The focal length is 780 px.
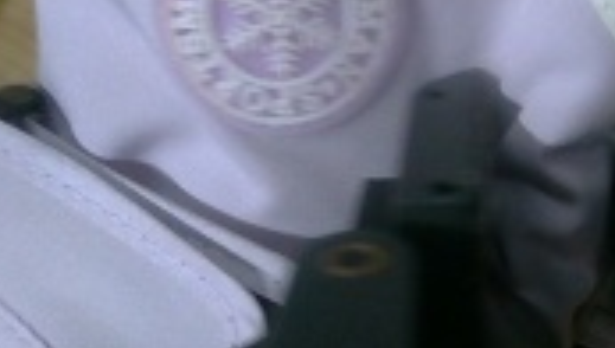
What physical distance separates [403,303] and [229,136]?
0.134ft

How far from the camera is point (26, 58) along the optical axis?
0.837 feet

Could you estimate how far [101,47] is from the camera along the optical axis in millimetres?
101

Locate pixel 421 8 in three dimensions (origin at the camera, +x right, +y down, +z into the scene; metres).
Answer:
(0.014, -0.020, 0.090)

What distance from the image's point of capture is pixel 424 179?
0.076 metres

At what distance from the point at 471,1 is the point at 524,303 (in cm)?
3.6

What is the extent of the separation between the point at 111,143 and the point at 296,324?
0.050 m

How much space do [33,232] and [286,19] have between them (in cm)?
4.2

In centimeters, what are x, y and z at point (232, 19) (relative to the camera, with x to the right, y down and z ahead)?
(-0.8, -1.8, 9.2)

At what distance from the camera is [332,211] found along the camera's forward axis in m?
0.100

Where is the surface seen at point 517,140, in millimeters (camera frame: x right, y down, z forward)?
(25, -4, 90)

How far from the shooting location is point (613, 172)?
0.280ft

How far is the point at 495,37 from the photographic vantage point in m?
0.090

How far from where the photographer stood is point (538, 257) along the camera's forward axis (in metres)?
0.089

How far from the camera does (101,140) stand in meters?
0.105

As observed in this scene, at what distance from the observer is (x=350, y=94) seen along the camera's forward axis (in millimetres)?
94
